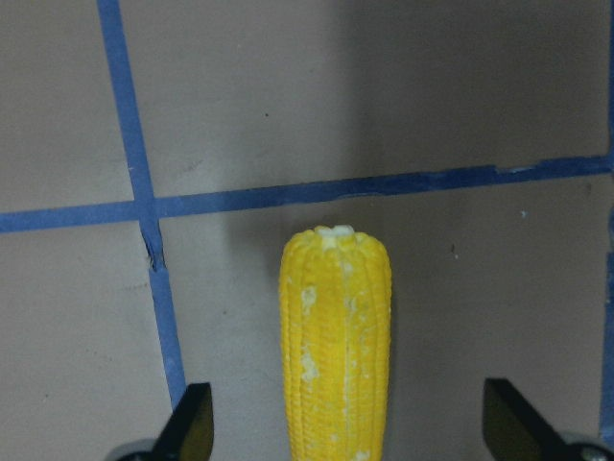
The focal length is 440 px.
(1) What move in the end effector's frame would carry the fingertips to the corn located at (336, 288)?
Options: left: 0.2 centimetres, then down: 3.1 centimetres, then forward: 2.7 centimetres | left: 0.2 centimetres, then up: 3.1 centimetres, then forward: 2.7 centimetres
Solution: left: 0.2 centimetres, then up: 3.1 centimetres, then forward: 2.7 centimetres
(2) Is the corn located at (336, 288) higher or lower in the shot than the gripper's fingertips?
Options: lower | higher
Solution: higher
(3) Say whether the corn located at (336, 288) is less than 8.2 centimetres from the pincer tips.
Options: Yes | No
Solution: Yes
